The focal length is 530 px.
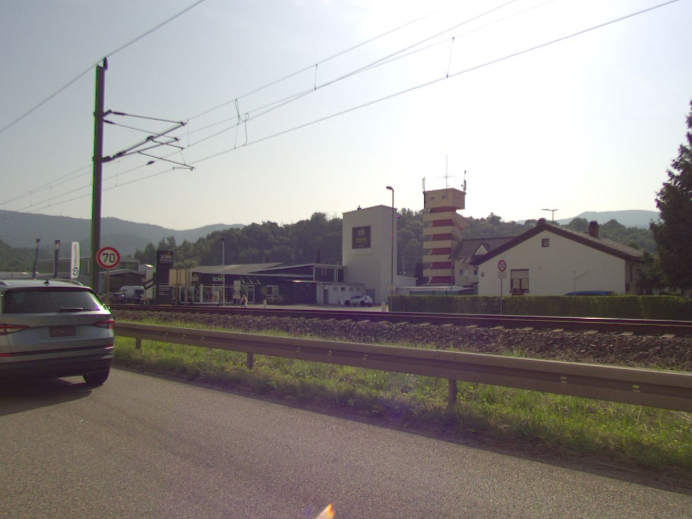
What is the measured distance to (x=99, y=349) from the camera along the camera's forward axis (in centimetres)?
624

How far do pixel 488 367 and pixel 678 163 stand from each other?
24.1 m

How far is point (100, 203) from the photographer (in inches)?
810

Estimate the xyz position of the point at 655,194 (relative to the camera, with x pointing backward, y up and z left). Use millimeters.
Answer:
(-28498, 3485, -17059)

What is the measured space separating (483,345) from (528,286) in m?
24.2

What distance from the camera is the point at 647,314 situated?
21713 millimetres

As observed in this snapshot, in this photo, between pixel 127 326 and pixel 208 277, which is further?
pixel 208 277

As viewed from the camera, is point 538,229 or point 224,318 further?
point 538,229

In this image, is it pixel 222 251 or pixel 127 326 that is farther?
pixel 222 251

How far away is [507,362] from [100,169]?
1771 cm

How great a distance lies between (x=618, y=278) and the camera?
29.0 metres

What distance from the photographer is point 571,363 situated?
839cm

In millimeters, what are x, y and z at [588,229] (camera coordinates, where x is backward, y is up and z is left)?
(-37208, 2075, -17357)

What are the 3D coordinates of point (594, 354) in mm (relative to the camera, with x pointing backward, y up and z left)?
(-8408, -1512, -4047)

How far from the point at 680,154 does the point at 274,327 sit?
25.0 meters

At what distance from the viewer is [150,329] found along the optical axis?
6657mm

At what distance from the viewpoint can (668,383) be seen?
6.65m

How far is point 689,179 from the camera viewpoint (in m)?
27.2

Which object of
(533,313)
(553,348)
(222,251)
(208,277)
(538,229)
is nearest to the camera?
(553,348)

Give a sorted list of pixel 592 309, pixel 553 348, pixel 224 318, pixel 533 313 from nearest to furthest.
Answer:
1. pixel 553 348
2. pixel 224 318
3. pixel 592 309
4. pixel 533 313

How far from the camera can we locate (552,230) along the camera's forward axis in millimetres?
31477

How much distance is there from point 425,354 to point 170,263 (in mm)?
48756

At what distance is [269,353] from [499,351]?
417cm
